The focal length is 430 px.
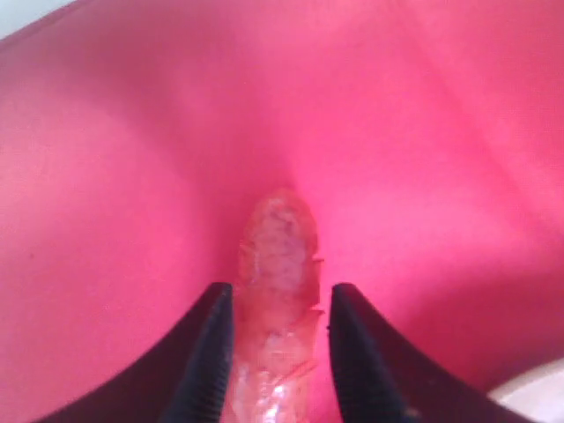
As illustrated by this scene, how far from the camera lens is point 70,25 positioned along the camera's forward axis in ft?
0.60

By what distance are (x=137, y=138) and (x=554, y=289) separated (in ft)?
0.50

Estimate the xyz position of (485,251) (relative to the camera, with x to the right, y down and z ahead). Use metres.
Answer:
(0.066, 0.018, 0.141)

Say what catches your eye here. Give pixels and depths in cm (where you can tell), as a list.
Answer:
- cloth [423, 132]: 15.0 cm
- sausage [278, 265]

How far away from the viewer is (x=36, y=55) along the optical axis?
0.18 m

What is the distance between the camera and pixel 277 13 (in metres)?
0.16

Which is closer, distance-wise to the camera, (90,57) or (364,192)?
(364,192)

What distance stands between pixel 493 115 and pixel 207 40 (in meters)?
0.11

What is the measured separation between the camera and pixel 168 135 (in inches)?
6.58

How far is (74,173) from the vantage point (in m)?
0.17

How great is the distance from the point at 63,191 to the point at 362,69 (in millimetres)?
124

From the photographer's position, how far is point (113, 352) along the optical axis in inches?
6.26

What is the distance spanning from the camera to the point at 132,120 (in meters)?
0.17

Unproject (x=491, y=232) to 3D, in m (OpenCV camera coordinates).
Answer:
(0.068, 0.012, 0.142)

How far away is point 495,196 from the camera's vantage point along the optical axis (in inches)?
5.64

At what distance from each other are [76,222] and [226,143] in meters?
0.07
